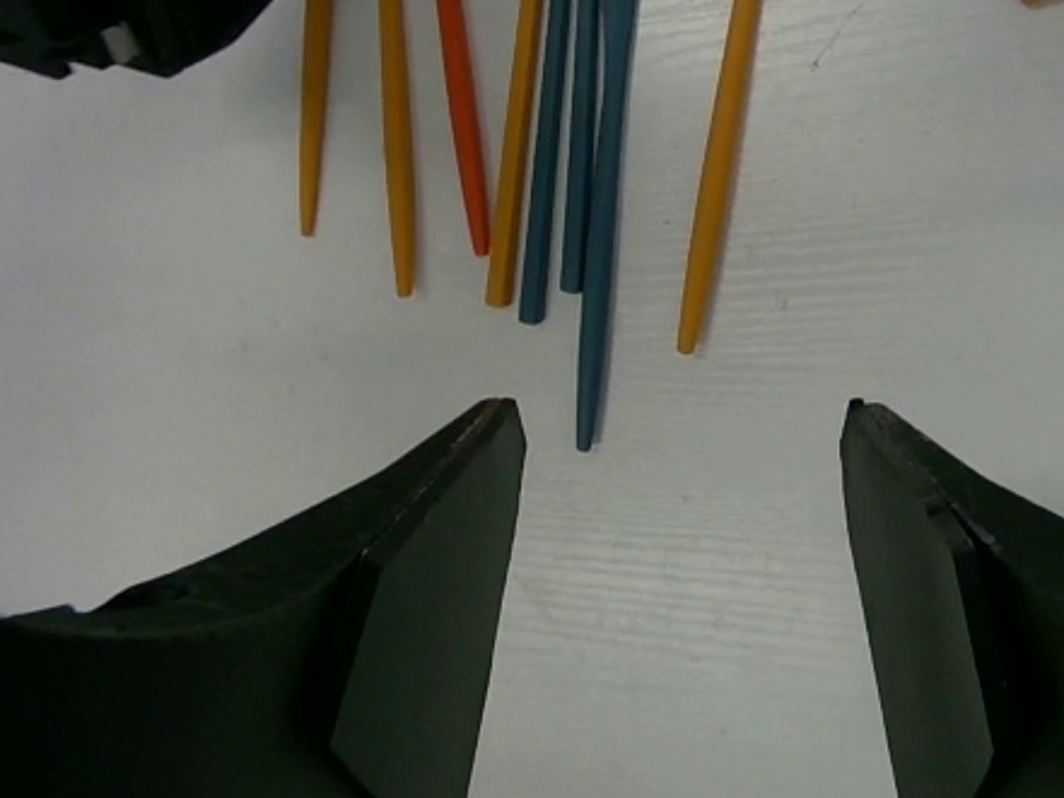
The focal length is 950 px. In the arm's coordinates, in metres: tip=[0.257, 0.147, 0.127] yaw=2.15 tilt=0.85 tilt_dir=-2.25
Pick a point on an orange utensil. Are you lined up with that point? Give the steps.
Orange utensil: pixel (457, 42)
Where the gripper would land if lowered vertically: (837, 335)
Error right in the image ≈ -0.120 m
Error up in the image ≈ 0.090 m
Image right, in the arm's axes = (cos(yaw), sin(yaw)) = (cos(2.15), sin(2.15)) = (-0.547, 0.837)
Image up, in the arm's axes = (-sin(yaw), cos(yaw)) = (-0.837, -0.547)
Move = error right × image right + error up × image up = -0.120 × (-0.547, 0.837) + 0.090 × (-0.837, -0.547) = (-0.010, -0.150) m
New position = tip + move = (0.257, 0.147) + (-0.010, -0.150) = (0.247, -0.003) m
Length of the move = √((-0.010)² + (-0.150)²) = 0.150 m
Lined up (within 0.02 m)? 0.150 ≥ 0.02, so no
